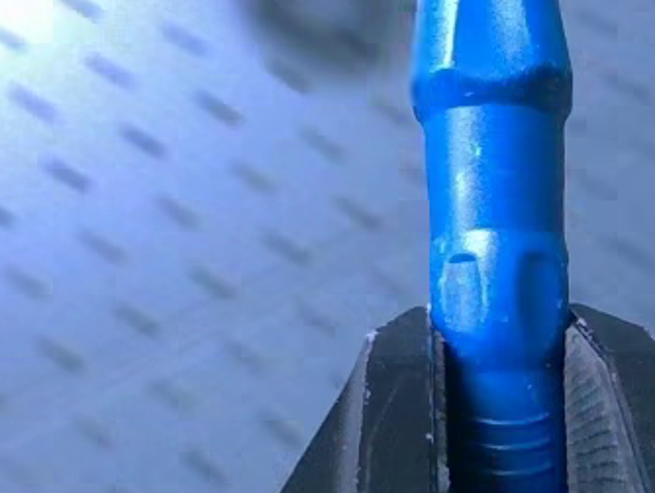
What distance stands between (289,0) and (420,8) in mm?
151

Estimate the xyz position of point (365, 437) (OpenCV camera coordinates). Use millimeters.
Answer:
(4, 18, 72)

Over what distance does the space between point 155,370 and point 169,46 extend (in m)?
0.100

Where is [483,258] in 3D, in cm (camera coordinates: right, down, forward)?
(1.9, 0.1, 9.1)

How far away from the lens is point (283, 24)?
24.8 cm

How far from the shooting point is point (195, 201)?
245 mm

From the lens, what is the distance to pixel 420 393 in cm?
7.6

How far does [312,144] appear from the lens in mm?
246

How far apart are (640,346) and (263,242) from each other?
17.4 cm

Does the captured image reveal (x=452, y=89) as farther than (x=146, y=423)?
No

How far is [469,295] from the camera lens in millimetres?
91

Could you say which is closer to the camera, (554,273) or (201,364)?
(554,273)

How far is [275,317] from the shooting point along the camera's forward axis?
241 millimetres

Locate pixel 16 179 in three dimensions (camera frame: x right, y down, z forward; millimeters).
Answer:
(-93, -20, 247)

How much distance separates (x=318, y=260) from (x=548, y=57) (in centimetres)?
15.2

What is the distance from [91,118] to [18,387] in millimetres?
84

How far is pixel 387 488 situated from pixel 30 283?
0.659 ft

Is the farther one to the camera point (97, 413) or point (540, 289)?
point (97, 413)

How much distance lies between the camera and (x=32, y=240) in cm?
24.5

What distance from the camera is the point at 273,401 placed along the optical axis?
0.239 metres

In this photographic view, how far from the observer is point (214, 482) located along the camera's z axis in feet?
0.775
